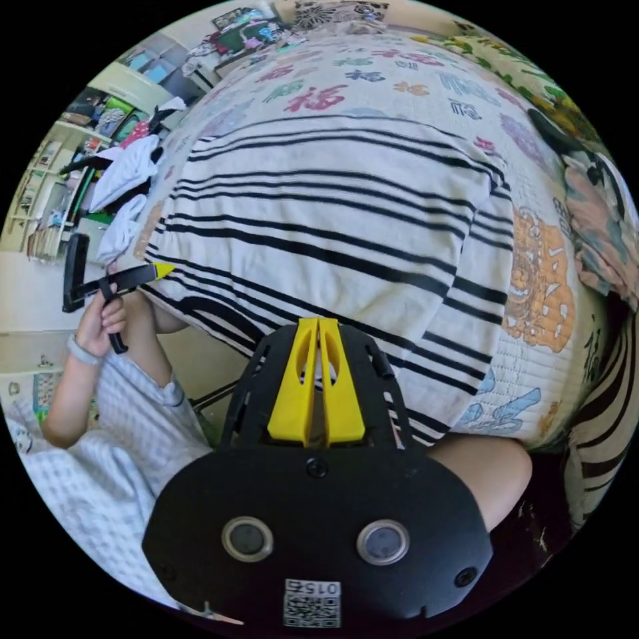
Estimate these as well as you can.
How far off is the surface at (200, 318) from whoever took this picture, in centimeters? 24.6 cm
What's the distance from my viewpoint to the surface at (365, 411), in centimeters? 6.6 cm
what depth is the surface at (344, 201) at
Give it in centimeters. 16.2 cm
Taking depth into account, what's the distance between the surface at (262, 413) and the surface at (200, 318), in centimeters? 24.4 cm
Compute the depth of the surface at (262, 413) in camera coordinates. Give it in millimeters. 64 mm
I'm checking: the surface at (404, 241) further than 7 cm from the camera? yes
